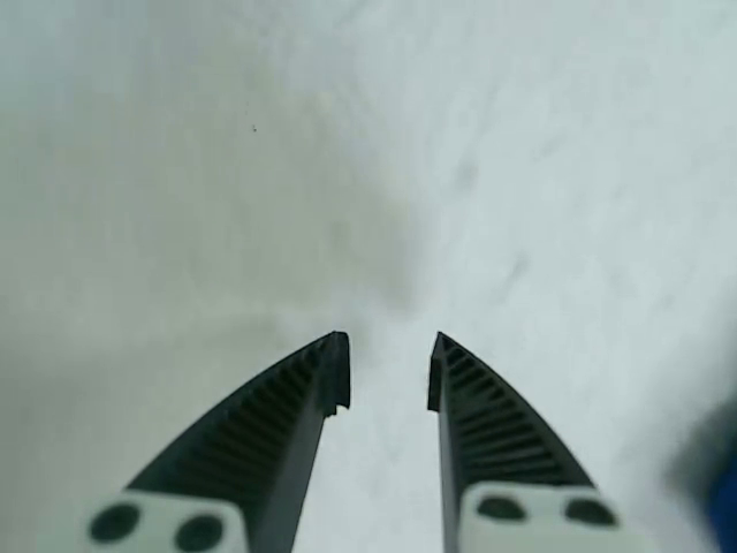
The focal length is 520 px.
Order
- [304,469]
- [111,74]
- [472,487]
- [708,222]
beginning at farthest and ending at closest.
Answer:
[708,222] > [111,74] > [304,469] > [472,487]

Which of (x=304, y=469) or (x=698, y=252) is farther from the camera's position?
(x=698, y=252)

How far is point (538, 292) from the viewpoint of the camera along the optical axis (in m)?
0.147

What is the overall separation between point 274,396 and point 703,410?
0.428 feet

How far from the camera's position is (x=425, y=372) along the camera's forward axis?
145 mm

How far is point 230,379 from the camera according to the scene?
138 mm

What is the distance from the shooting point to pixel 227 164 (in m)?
0.134

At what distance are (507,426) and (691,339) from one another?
0.091m

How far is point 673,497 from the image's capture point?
0.158 metres

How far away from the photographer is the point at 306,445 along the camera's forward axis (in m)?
0.106

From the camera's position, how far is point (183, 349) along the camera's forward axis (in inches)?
5.37

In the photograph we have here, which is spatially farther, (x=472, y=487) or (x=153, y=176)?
(x=153, y=176)

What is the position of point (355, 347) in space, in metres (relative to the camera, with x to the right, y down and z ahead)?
(-0.007, 0.019, 0.142)

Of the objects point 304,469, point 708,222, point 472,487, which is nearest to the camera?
point 472,487

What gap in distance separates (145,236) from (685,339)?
154 millimetres

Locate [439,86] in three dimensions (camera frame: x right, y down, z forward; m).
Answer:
(0.016, -0.051, 0.139)

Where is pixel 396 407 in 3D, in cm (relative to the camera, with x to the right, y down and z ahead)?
(0.5, 3.6, 14.5)

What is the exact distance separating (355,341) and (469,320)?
0.106 feet

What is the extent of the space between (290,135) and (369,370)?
2.61 inches

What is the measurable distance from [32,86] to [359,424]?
0.119 metres

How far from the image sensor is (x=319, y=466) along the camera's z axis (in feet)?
0.470

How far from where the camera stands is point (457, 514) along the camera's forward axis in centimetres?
7.7

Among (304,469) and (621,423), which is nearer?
(304,469)
